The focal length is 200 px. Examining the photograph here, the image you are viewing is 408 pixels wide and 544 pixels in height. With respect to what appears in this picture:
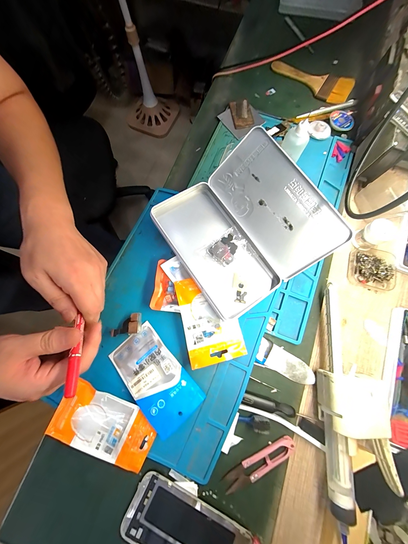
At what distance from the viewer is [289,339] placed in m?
0.279

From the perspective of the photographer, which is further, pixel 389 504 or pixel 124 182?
pixel 124 182

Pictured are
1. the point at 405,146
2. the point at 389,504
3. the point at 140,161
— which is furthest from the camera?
the point at 140,161

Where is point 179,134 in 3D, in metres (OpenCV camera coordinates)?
(-0.162, -0.908, 1.304)

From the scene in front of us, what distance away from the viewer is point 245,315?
0.926 feet

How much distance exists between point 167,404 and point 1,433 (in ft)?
2.236

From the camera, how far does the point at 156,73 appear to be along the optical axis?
49.25 inches

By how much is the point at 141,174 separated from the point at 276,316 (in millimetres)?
1365

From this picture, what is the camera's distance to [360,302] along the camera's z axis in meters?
0.299

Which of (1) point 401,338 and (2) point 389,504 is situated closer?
(2) point 389,504

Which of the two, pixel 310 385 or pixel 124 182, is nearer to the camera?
pixel 310 385

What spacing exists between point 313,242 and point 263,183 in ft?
0.348

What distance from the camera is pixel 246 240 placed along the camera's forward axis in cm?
29.1

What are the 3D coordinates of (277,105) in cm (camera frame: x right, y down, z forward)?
(14.8, -33.4, 39.6)

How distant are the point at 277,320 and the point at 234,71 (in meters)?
0.487

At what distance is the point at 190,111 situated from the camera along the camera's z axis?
1.292m

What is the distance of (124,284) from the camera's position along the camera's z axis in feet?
0.992

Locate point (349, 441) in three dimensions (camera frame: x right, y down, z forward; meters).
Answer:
(0.161, 0.187, 0.219)

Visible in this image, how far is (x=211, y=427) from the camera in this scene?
247 mm

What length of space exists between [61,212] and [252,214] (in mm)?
253

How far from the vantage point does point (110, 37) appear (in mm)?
1030

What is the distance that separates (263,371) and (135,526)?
23.2cm

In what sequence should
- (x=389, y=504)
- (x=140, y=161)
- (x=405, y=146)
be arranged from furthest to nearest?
(x=140, y=161)
(x=405, y=146)
(x=389, y=504)
